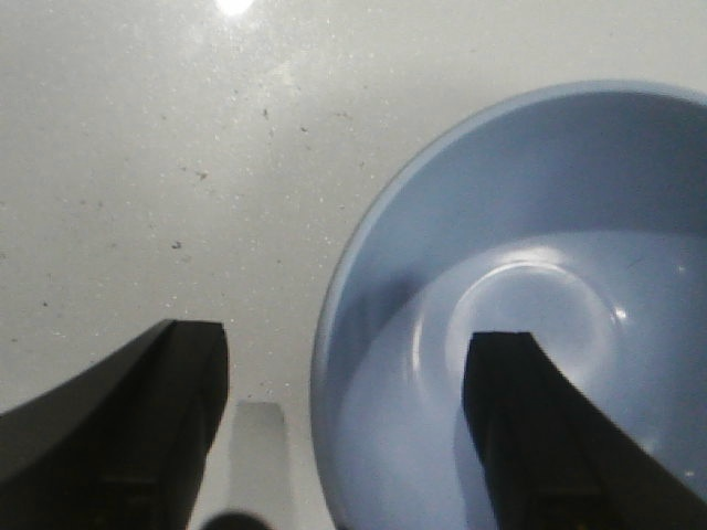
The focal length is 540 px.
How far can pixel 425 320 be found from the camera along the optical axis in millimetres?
167

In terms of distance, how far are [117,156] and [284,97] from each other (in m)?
0.055

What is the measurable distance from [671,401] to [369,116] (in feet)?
0.411

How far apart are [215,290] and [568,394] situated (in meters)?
0.110

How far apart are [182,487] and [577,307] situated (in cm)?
13.2

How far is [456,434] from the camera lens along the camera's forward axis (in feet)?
0.528

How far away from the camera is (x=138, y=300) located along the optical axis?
6.51 inches

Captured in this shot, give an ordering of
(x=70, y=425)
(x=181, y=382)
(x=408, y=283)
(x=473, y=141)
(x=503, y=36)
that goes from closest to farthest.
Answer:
(x=70, y=425) → (x=181, y=382) → (x=473, y=141) → (x=408, y=283) → (x=503, y=36)

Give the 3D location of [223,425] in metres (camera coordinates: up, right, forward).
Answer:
(-0.056, -0.039, 0.164)

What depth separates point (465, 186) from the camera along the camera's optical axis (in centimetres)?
14.1

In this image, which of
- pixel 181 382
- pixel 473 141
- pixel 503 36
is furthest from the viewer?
pixel 503 36

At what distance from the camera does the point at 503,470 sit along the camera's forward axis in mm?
86

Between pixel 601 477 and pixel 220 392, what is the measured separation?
0.070 metres

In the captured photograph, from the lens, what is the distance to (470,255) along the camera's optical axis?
170 millimetres

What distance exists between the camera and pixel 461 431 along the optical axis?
0.161 metres

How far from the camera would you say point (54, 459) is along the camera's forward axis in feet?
0.220

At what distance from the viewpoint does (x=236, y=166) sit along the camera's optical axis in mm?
171

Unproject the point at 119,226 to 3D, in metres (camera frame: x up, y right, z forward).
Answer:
(0.004, -0.072, 0.167)

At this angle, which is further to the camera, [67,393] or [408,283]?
[408,283]

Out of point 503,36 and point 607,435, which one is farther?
point 503,36

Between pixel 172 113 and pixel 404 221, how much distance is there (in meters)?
0.087

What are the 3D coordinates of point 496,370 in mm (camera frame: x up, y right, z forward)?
(-24, 26, 98)
